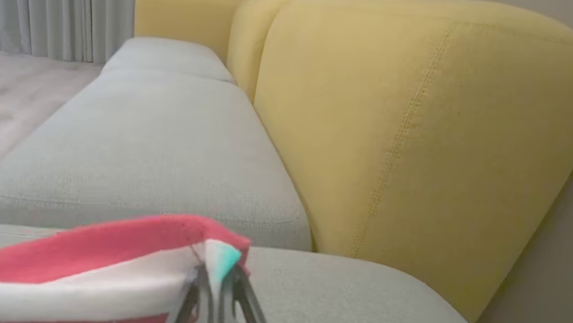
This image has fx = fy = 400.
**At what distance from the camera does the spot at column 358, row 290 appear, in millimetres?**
446 millimetres

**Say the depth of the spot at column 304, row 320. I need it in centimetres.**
36.2 centimetres

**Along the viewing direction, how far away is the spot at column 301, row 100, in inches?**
38.3 inches

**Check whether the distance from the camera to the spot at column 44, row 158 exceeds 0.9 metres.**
no

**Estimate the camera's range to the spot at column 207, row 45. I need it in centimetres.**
277.6 centimetres

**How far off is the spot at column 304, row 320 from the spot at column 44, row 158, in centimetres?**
52.1 centimetres

